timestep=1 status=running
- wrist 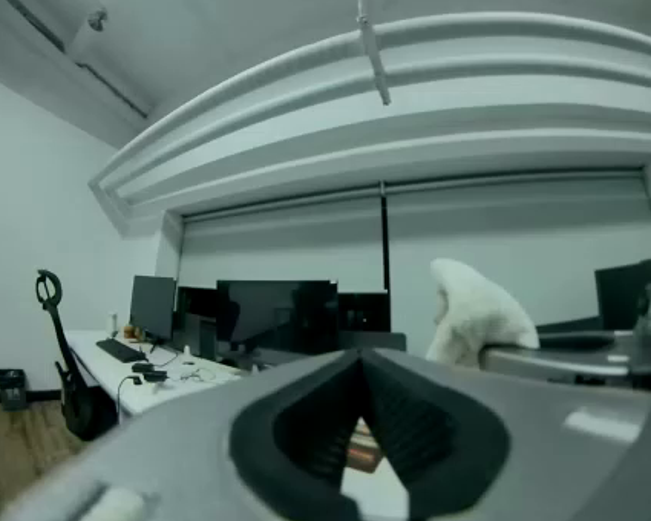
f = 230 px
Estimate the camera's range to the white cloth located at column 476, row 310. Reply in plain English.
I'd estimate 0.129 m.
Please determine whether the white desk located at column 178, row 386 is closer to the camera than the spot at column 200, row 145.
yes
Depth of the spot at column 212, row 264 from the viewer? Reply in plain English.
1.369 m from the camera.
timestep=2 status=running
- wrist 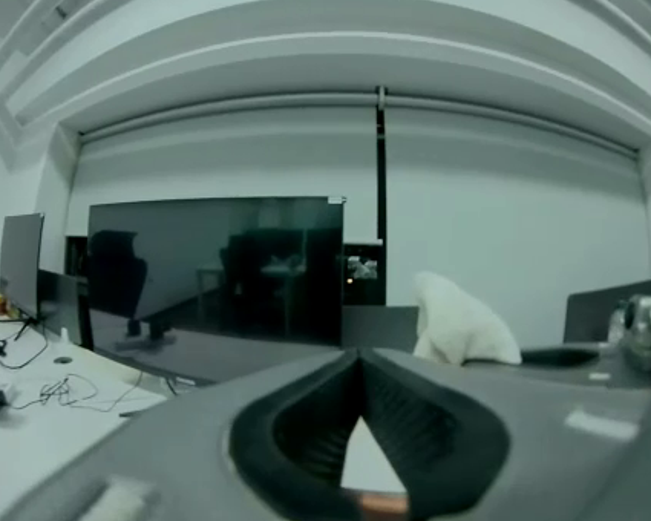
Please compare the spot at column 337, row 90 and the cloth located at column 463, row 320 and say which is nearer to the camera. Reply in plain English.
I'd say the cloth located at column 463, row 320.
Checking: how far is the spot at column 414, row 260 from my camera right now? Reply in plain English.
About 0.640 m from the camera.
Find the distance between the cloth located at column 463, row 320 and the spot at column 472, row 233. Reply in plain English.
I get 0.621 m.
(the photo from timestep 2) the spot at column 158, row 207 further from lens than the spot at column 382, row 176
no
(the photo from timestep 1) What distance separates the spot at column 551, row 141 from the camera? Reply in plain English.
The camera is 0.596 m from the spot at column 551, row 141.
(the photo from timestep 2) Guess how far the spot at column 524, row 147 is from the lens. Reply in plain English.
Its depth is about 0.590 m.
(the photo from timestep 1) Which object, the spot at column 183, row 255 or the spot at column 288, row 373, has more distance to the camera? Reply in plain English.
The spot at column 183, row 255 is further.
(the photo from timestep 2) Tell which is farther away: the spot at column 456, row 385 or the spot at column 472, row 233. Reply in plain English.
The spot at column 472, row 233, by depth.
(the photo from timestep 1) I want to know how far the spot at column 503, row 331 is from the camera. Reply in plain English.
Around 0.121 m.
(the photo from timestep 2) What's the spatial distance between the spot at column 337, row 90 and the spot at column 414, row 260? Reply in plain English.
That's roughly 0.597 m.
